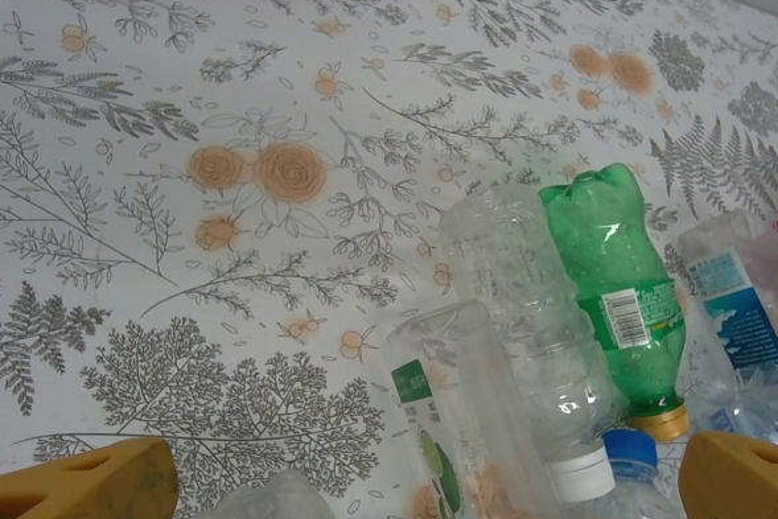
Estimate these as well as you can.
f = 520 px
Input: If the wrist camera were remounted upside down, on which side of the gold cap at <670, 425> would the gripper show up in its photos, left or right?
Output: right
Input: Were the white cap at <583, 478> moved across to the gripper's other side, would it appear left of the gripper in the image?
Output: yes
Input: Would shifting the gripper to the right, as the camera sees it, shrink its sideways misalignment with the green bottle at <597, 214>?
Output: yes
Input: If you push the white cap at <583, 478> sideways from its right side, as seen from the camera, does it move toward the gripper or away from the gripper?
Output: toward the gripper
